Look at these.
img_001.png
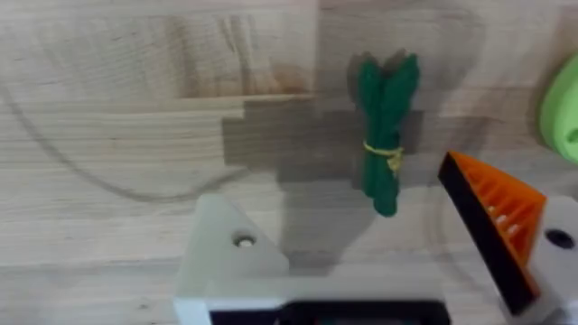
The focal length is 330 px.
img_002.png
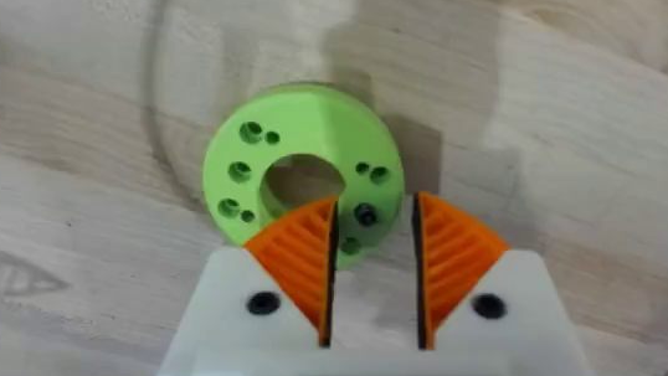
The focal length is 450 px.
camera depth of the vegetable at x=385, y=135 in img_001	20.9cm
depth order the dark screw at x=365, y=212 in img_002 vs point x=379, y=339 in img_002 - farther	point x=379, y=339 in img_002
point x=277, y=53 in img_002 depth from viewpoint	19.4cm
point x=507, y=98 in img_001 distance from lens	22.3cm
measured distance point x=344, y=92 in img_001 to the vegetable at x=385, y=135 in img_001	3.9cm
